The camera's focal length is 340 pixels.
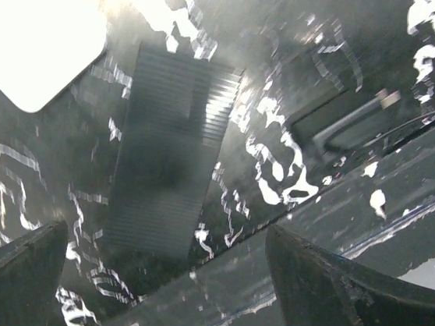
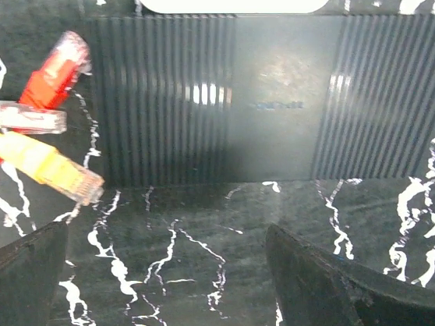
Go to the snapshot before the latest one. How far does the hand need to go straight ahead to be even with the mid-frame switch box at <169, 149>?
100 millimeters
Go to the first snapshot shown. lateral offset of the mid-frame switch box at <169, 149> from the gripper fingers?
Right by 2 millimeters
